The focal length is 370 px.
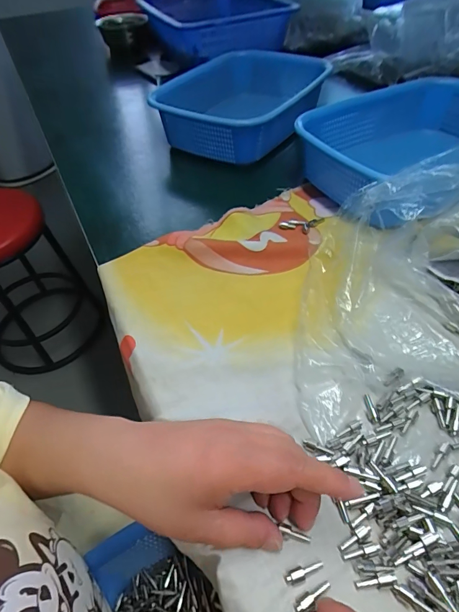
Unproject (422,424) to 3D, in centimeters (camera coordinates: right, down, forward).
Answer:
(14.1, 8.7, 26.9)

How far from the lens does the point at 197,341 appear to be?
33.0 centimetres

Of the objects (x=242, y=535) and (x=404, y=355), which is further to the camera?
(x=404, y=355)

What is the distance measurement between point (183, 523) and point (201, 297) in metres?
0.212

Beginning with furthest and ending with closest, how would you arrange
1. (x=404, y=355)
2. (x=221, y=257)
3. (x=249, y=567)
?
(x=221, y=257) → (x=404, y=355) → (x=249, y=567)

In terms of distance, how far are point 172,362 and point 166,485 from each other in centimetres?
12.5

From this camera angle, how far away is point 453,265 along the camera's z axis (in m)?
0.350

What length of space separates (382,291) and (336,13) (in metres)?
0.754

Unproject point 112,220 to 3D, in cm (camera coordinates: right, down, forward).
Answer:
(-14.7, -10.8, 46.3)

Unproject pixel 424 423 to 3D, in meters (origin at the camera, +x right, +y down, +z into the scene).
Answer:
(0.143, 0.086, 0.270)

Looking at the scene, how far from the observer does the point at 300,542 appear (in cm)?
22.5

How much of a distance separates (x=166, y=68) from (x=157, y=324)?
76.9 cm

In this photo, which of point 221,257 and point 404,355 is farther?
point 221,257

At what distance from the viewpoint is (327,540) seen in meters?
0.225

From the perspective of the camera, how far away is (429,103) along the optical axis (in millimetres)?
520

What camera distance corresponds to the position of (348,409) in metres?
0.277

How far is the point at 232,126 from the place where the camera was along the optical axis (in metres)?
0.474

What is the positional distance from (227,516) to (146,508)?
46 mm

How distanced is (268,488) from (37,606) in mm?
137

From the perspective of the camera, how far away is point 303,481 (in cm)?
19.5

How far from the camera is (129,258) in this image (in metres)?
0.409

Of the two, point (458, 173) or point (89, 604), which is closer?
point (89, 604)

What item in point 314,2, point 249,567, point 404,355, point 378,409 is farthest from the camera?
point 314,2
